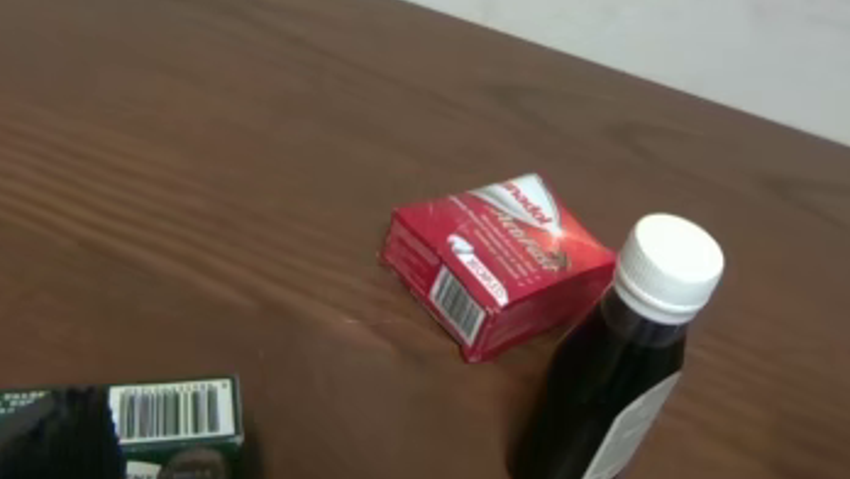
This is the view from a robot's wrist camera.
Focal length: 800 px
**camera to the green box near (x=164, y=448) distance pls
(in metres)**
approx. 0.200 metres

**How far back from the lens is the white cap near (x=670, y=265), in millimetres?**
approx. 241 millimetres

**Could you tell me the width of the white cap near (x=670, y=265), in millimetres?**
approx. 30 millimetres

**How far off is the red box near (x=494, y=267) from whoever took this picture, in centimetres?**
approx. 32.9 centimetres

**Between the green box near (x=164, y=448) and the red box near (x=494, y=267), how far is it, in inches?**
approx. 6.2 inches

